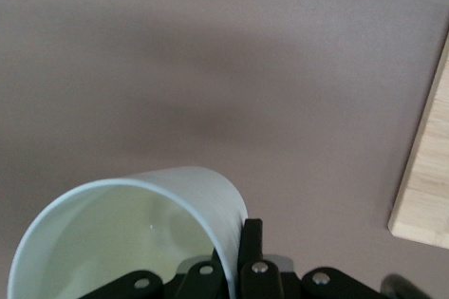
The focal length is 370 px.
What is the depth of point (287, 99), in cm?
37.0
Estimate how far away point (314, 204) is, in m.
0.39
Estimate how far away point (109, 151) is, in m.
0.39
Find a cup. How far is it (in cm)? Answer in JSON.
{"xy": [107, 229], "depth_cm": 16.9}
